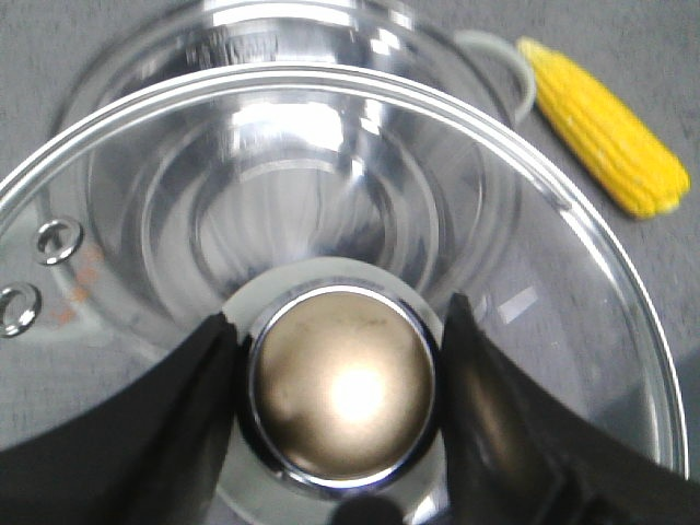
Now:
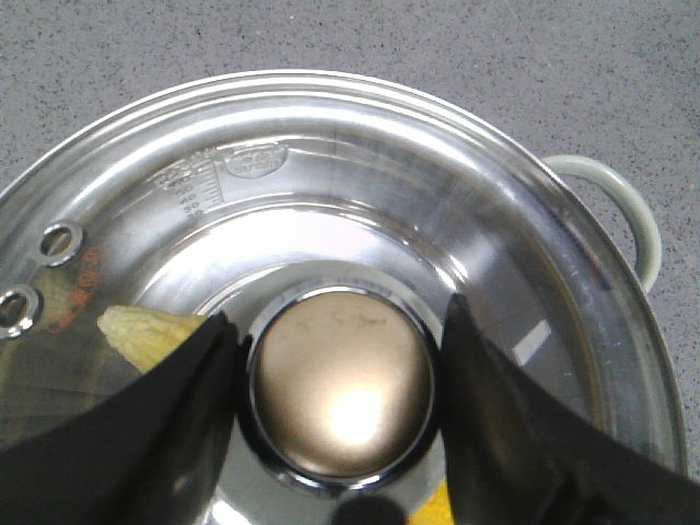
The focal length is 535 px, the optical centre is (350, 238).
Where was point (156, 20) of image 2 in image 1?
out of view
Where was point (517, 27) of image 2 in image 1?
out of view
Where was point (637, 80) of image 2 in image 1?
[560, 21]
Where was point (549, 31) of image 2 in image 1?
out of view
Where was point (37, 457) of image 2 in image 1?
on the gripper
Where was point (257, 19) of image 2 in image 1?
out of view
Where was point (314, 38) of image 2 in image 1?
out of view
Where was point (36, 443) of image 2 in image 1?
on the gripper
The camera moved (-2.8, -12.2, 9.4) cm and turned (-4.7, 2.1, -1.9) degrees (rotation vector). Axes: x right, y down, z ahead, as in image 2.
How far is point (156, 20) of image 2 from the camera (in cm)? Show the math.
In image 1: out of view, so can't triangulate
Depth by eye ~ 37.3 cm
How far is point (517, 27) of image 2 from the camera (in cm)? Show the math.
In image 1: out of view, so can't triangulate
Depth by eye ~ 41.1 cm
